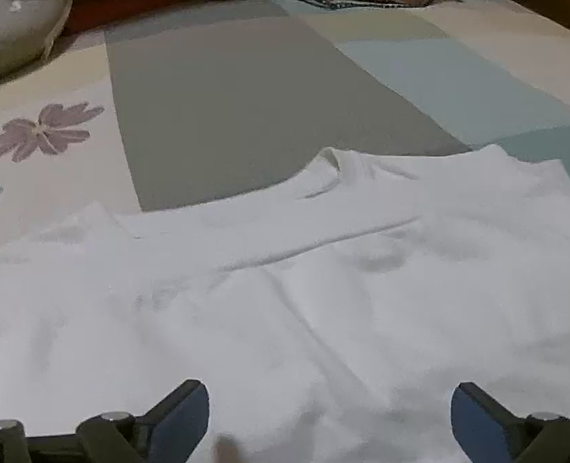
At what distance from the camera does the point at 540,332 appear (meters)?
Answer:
approx. 0.207 meters
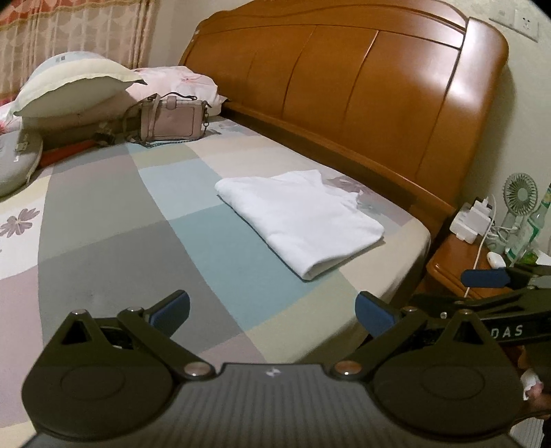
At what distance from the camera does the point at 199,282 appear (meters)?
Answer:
approx. 0.317 meters
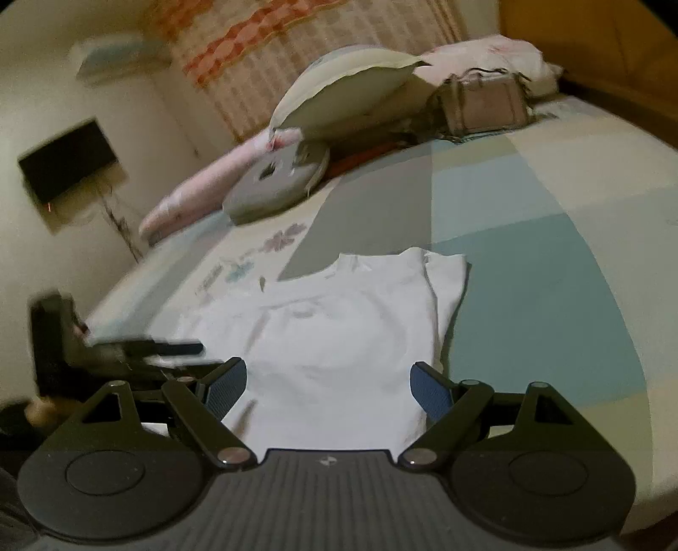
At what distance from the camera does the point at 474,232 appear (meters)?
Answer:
approx. 0.340 meters
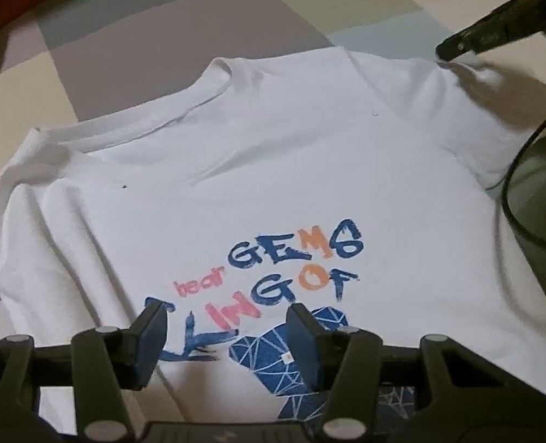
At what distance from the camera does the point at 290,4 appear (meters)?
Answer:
approx. 0.377 meters
